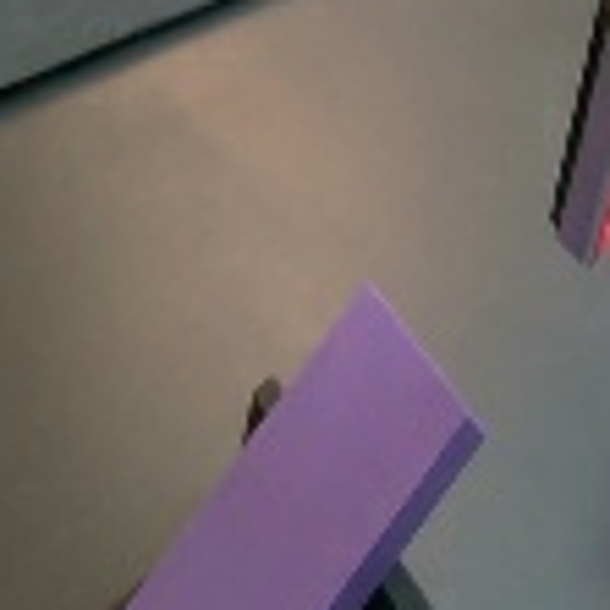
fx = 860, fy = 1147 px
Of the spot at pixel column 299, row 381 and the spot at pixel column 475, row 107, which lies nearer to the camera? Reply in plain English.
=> Looking at the spot at pixel column 299, row 381 and the spot at pixel column 475, row 107, the camera sits closer to the spot at pixel column 299, row 381.
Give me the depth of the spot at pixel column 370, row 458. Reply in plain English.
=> In this image, the depth of the spot at pixel column 370, row 458 is roughly 17.2 centimeters.
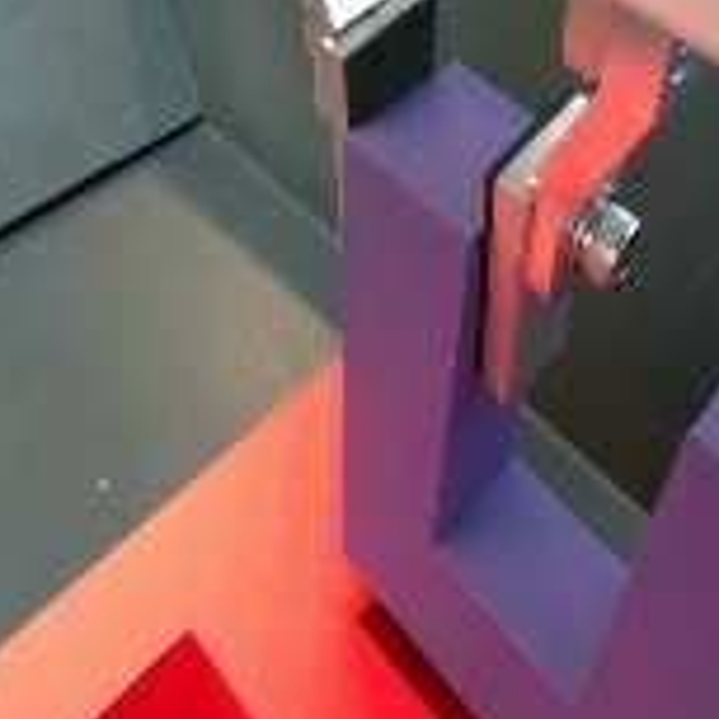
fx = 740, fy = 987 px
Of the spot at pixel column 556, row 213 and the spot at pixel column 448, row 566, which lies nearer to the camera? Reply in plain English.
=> Looking at the spot at pixel column 556, row 213 and the spot at pixel column 448, row 566, the camera sits closer to the spot at pixel column 556, row 213.
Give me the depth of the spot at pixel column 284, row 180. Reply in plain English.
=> In this image, the depth of the spot at pixel column 284, row 180 is roughly 40.3 centimeters.
